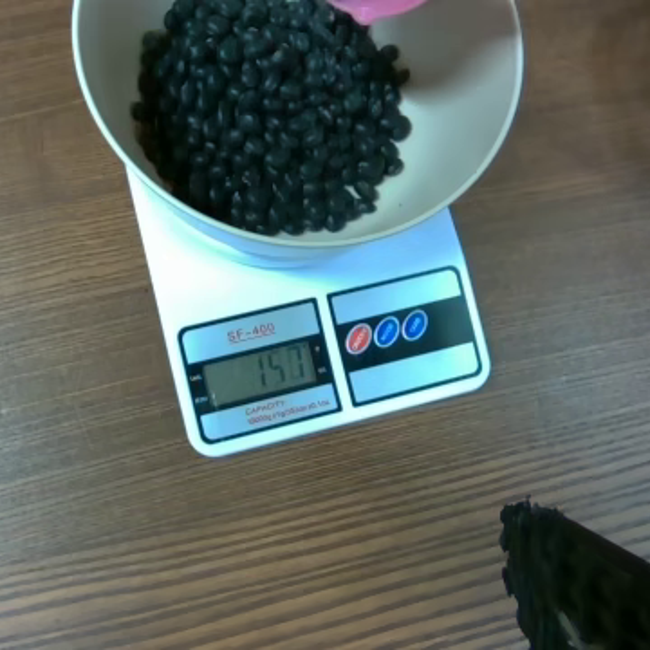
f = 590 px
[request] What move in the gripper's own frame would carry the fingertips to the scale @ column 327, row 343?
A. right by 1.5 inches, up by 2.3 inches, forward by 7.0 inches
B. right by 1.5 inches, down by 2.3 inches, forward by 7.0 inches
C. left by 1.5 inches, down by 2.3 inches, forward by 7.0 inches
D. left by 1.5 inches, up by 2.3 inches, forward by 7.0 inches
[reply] B
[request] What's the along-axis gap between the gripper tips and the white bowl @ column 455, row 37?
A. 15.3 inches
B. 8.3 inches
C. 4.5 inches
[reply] B
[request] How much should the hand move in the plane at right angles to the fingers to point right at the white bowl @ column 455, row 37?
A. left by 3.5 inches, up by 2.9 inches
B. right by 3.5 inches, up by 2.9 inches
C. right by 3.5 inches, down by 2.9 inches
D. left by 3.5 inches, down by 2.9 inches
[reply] B
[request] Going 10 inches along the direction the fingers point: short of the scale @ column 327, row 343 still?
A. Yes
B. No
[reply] B
